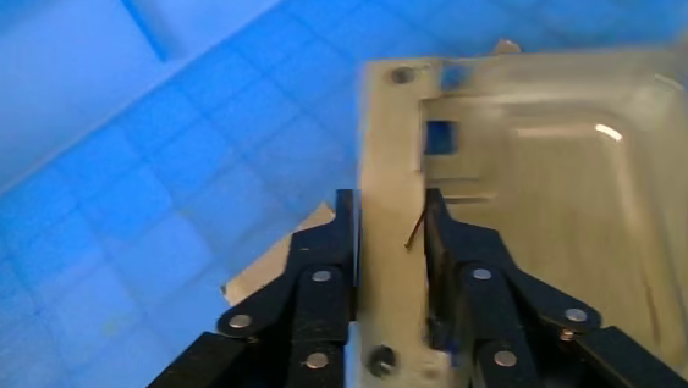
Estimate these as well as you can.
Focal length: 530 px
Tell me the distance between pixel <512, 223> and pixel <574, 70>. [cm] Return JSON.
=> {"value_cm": 7.1}
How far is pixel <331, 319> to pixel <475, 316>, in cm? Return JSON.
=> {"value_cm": 2.9}
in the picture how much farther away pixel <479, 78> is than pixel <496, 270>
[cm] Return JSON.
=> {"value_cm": 9.8}
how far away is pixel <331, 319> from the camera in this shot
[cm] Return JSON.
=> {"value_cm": 10.7}
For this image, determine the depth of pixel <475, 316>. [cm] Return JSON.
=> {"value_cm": 10.6}
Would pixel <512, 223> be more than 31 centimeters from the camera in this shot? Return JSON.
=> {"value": false}
